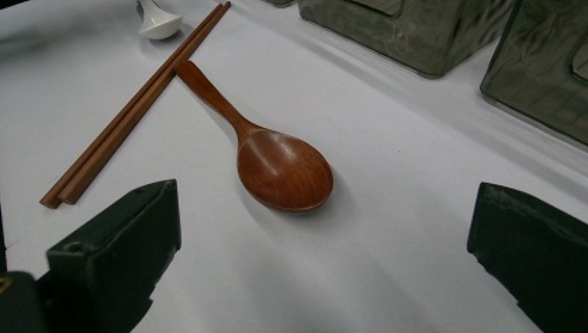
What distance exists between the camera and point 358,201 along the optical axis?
15.3 centimetres

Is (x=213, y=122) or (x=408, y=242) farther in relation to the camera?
(x=213, y=122)

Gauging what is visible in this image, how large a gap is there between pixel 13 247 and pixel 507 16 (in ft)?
1.105

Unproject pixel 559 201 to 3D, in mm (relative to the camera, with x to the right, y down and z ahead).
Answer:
(121, 16, 140)

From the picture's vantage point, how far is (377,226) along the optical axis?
143mm

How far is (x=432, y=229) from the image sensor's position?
139mm

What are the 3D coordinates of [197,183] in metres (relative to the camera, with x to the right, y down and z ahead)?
(-0.055, 0.010, 0.173)

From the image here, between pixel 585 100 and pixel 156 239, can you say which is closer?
pixel 156 239

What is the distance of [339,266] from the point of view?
13.4 cm

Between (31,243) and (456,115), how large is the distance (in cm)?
24.8

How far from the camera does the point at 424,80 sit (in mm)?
204

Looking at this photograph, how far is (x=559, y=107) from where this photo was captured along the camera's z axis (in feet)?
0.515

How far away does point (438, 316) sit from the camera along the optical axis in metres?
0.116

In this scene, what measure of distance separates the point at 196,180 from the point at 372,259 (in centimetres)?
10.4

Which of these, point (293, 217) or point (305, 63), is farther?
point (305, 63)

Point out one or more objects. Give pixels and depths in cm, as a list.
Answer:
- wooden spoon (276, 163): 15.2 cm

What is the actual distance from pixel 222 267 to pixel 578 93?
0.189 m

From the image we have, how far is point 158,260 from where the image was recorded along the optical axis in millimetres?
74
